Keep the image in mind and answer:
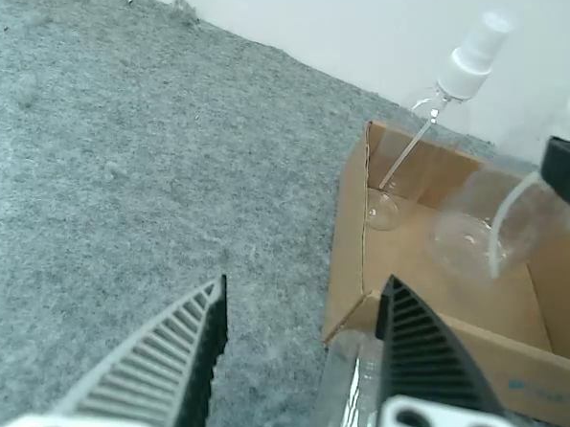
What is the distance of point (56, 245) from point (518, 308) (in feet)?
0.970

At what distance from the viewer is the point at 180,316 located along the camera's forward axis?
0.344 feet

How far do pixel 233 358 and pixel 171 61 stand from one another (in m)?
0.292

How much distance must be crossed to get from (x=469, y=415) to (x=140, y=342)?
0.067 metres

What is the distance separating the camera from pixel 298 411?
20.4 cm

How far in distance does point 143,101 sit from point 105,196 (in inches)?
4.45

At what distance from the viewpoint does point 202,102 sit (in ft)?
1.197

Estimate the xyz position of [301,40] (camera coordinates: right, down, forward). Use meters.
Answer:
(0.017, -0.185, 0.466)

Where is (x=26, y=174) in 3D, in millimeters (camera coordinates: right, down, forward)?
(-153, -23, 254)

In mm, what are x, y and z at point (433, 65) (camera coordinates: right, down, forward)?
(151, -151, 447)

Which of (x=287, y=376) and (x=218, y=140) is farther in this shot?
(x=218, y=140)

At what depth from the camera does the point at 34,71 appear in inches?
12.98

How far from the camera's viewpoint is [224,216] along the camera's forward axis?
27.7cm

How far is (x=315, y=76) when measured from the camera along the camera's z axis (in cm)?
46.5

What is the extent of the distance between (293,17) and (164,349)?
43.0cm

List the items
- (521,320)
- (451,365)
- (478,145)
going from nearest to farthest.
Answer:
(451,365) < (521,320) < (478,145)

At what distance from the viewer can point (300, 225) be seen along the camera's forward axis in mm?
294

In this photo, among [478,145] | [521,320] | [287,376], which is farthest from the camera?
[478,145]

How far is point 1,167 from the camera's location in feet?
0.828

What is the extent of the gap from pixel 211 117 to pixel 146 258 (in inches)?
6.12

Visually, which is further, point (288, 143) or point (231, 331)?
point (288, 143)

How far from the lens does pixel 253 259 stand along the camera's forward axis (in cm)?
25.9
